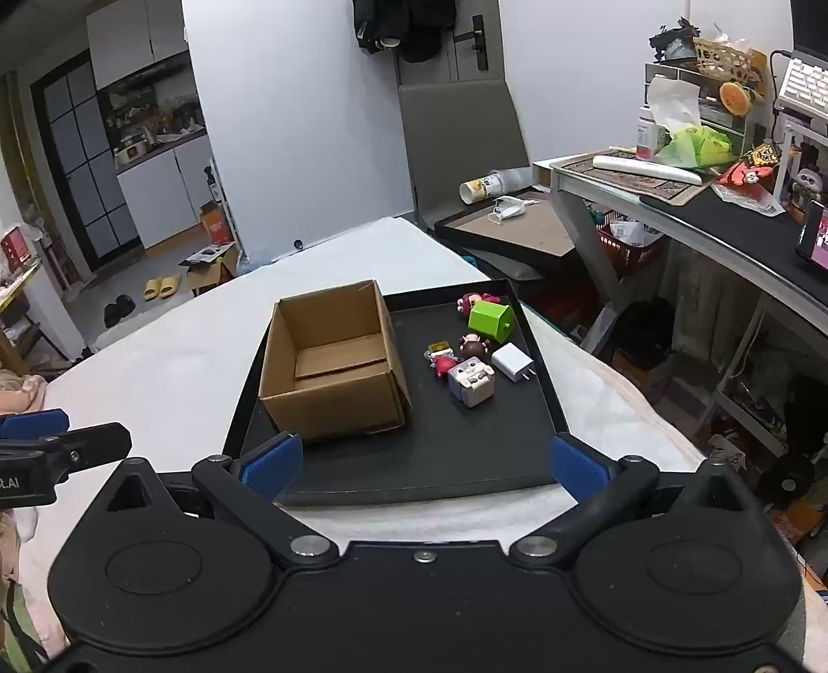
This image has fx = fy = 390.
Would a 16 cm slot accommodate the green block widthwise? -> Yep.
How far off is the black tray at 449,449 from whoever took this picture? Round it. -> 44 cm.
Work out how far the cardboard box at 311,349 is from the camera's viewpoint. Round it. -> 58 cm.
